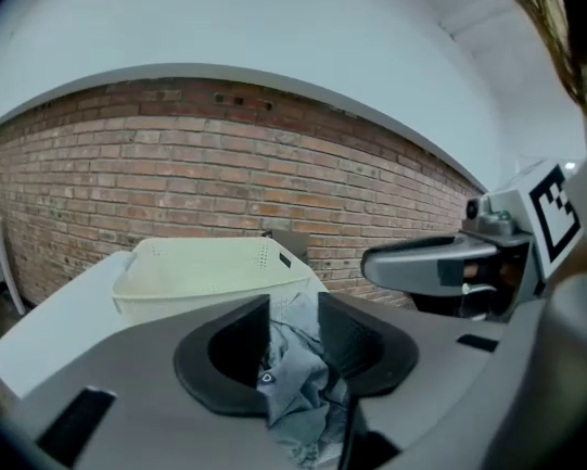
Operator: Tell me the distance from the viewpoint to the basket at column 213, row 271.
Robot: 0.440 metres.
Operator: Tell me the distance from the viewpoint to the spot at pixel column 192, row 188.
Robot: 0.521 metres.
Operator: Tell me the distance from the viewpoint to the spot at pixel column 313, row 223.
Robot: 0.682 metres.
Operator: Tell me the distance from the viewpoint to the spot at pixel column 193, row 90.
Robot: 0.411 metres.
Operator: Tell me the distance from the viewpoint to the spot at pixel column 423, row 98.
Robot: 0.522 metres.
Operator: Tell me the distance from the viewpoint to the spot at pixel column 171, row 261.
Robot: 0.380 metres.
